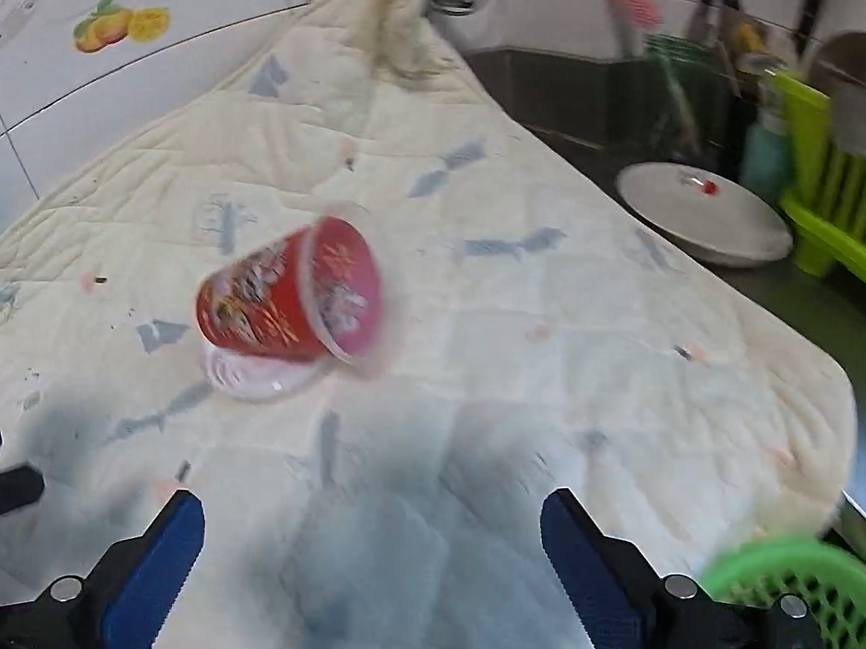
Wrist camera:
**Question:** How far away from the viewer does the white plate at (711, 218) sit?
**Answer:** 34.3cm

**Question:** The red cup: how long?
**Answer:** 11.0cm

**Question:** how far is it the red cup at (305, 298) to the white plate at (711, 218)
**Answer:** 40.9cm

